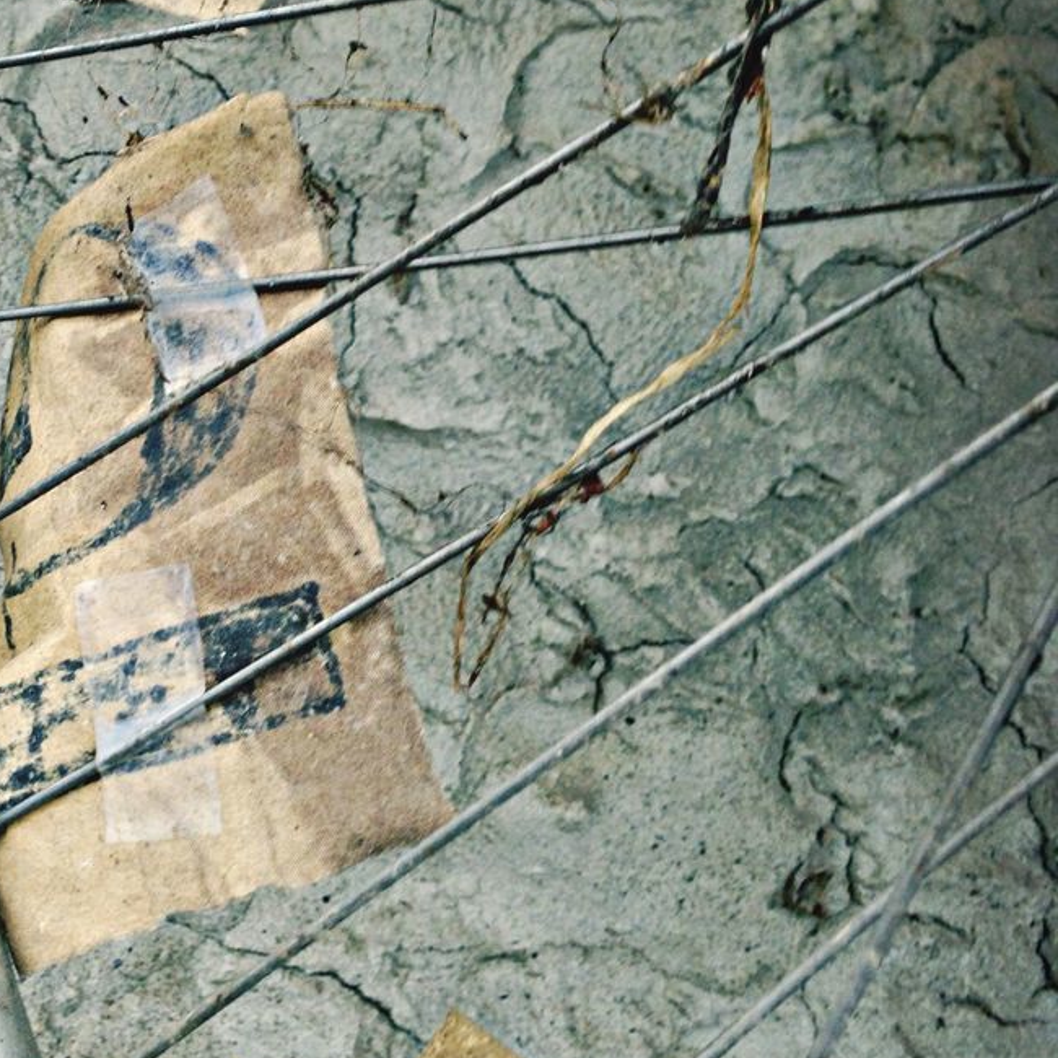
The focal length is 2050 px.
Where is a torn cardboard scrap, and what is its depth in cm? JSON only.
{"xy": [184, 565], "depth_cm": 35.1}
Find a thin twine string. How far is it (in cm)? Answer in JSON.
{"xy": [664, 381], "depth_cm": 34.6}
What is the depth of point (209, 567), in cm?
35.0
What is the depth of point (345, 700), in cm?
34.6
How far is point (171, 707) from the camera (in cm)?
34.3
